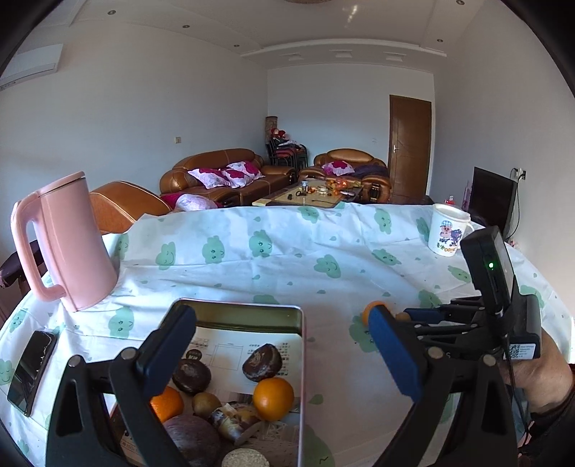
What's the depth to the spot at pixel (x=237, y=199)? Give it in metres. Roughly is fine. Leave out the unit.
2.4
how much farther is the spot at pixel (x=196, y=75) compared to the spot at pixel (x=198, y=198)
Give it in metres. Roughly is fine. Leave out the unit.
0.9
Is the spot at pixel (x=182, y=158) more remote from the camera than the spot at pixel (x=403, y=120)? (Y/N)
N
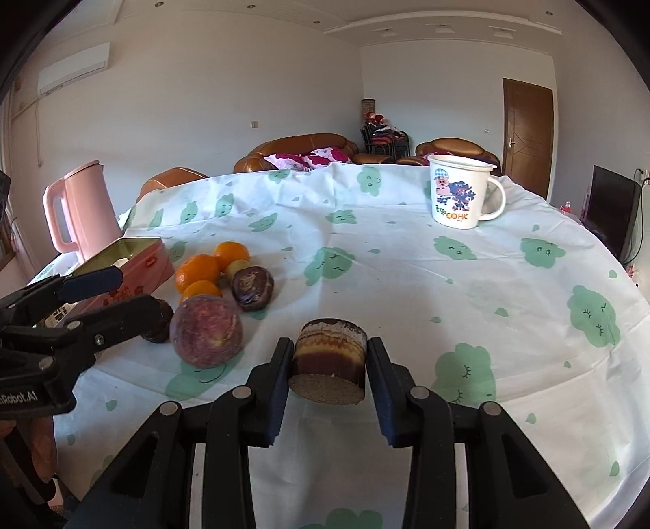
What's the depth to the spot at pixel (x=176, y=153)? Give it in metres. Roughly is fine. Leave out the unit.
2.0
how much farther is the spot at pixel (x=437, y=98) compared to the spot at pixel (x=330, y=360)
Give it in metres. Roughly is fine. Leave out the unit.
3.0
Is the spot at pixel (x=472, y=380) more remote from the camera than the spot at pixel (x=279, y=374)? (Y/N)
Y
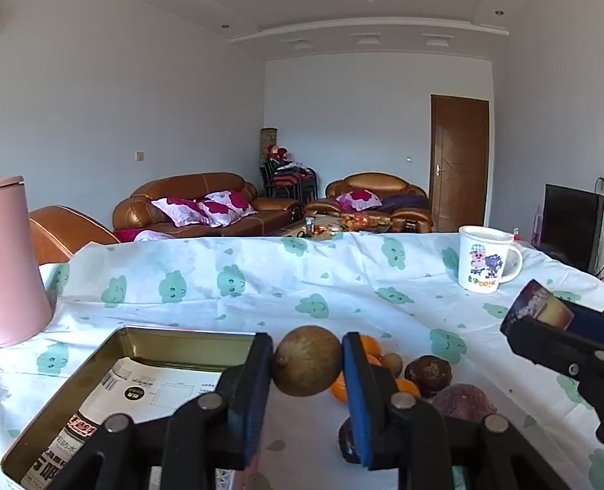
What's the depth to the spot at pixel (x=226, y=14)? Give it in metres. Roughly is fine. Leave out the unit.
2.9
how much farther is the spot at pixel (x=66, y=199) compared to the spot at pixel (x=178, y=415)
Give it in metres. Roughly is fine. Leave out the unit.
1.9
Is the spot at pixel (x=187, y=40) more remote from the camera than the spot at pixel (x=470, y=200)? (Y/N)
N
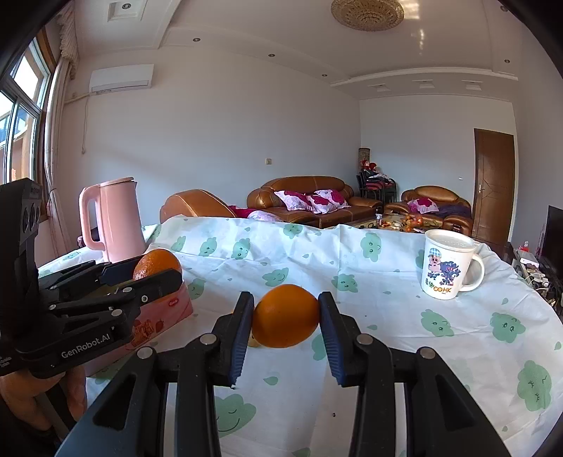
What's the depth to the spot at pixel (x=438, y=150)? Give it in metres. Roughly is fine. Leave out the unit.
3.1
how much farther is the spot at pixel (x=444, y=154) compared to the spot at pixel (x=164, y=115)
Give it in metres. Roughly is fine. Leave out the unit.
1.0
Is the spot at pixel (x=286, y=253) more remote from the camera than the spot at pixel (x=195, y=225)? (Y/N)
N
